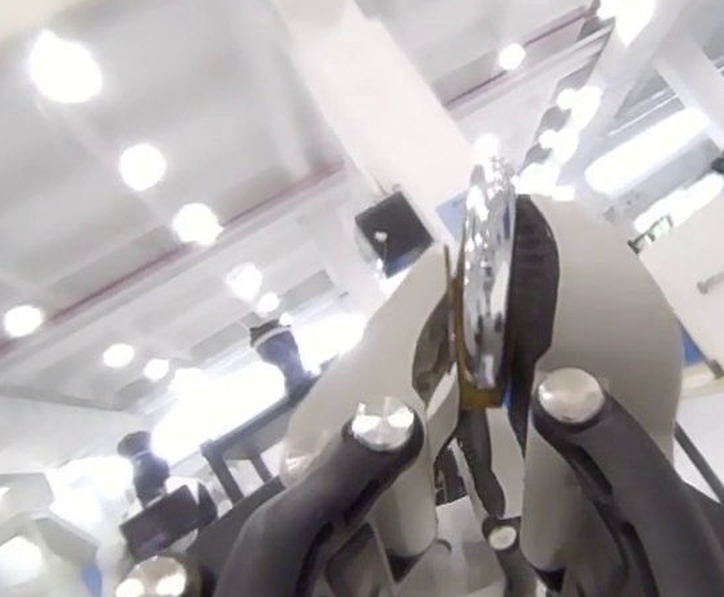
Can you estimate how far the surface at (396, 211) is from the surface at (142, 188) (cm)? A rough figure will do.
217 cm
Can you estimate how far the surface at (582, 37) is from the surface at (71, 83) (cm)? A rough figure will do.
433 cm
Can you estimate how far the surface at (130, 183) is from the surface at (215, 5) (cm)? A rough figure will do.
168 cm
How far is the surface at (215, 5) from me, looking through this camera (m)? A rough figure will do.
4.19 m
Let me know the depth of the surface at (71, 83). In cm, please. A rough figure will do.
423 cm
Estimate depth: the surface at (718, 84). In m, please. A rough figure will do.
5.52 m
